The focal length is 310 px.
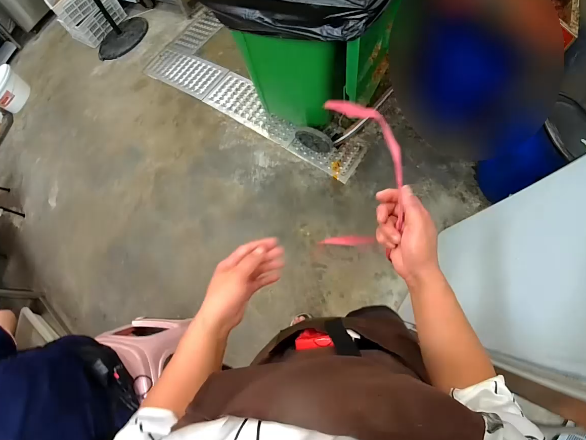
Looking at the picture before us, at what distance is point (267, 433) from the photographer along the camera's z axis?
7.73 inches

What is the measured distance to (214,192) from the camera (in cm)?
146.4

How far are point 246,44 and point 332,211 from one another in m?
0.825

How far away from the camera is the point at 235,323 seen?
0.384 m

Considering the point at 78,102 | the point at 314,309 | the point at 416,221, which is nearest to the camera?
the point at 416,221

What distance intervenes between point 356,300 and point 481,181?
0.893 m

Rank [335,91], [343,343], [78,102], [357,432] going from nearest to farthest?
[357,432] < [343,343] < [335,91] < [78,102]

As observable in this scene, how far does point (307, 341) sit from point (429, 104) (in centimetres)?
135.2

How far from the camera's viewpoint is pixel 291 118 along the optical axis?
147.4 centimetres

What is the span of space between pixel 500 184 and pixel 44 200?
2646 millimetres

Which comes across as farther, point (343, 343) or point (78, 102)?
point (78, 102)

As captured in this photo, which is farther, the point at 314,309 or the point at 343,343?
the point at 314,309

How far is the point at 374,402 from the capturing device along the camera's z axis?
0.215m

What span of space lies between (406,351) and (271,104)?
4.152 ft

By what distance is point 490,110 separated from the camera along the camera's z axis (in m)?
1.190

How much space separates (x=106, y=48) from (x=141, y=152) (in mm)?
1123

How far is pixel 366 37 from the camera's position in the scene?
0.953 metres

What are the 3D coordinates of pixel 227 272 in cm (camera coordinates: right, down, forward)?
(-8.5, 6.6, 39.0)

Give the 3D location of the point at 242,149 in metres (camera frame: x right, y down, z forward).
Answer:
(-0.254, -0.352, 1.518)

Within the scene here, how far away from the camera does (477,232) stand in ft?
2.778

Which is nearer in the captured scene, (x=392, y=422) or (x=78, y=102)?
(x=392, y=422)

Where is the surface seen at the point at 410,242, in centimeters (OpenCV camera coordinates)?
(14.9, 2.7, 37.5)

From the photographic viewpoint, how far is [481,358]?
12.48 inches
